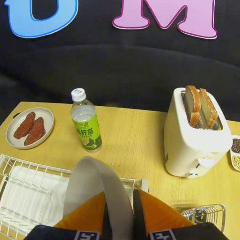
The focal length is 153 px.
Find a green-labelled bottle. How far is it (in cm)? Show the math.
Position in the image: (85, 121)
Edge pixels: (73, 121), (97, 117)
Size in the image = √((97 − 73)² + (121 − 117)²) = 24 px
True size ≈ 5.4 cm
Distance from the camera = focal length × true size / size in the image = 153 × 5.4 / 24 = 34.4 cm
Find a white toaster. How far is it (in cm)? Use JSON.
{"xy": [190, 150], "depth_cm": 27.0}
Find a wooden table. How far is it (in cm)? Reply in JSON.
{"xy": [139, 142], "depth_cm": 45.4}
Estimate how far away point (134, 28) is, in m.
0.367
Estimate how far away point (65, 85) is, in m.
0.552
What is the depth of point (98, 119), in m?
0.527
